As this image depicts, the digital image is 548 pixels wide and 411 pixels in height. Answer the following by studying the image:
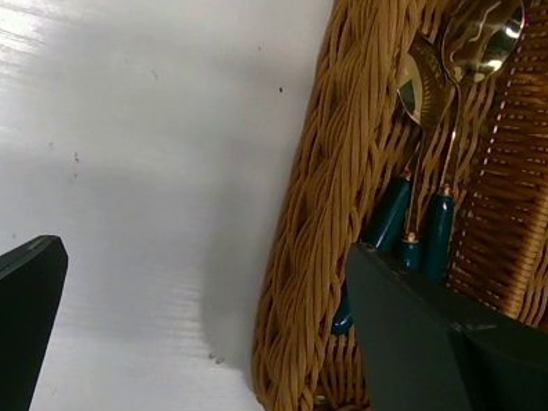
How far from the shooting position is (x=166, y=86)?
23.0cm

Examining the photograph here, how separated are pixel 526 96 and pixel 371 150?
10.8 cm

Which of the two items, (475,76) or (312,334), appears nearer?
(312,334)

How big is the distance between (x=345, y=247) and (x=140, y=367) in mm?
118

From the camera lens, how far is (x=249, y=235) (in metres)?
0.262

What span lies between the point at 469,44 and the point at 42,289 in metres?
0.220

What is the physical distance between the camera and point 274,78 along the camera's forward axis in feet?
0.813

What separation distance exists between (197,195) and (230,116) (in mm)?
39

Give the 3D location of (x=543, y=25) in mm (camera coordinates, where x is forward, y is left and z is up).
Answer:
(267, -127, 86)

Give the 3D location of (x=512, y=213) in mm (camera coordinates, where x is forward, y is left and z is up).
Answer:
(263, -110, -4)

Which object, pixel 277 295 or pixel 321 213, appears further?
pixel 277 295

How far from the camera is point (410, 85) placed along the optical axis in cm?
26.4

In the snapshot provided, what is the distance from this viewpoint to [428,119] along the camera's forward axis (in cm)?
27.2

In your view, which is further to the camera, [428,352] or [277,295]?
[277,295]

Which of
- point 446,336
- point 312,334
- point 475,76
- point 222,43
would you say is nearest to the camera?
point 446,336

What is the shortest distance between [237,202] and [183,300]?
0.175 feet

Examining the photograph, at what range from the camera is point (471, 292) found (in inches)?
11.03

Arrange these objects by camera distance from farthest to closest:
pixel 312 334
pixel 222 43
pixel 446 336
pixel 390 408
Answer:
pixel 222 43, pixel 312 334, pixel 390 408, pixel 446 336

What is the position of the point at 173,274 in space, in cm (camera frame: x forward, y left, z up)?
(25.2, 4.7, -3.2)

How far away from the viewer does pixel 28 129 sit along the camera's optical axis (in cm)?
21.2

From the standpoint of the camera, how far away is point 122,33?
21.7cm

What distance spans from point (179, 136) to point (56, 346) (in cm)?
11.0

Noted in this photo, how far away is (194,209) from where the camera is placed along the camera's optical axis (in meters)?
0.248
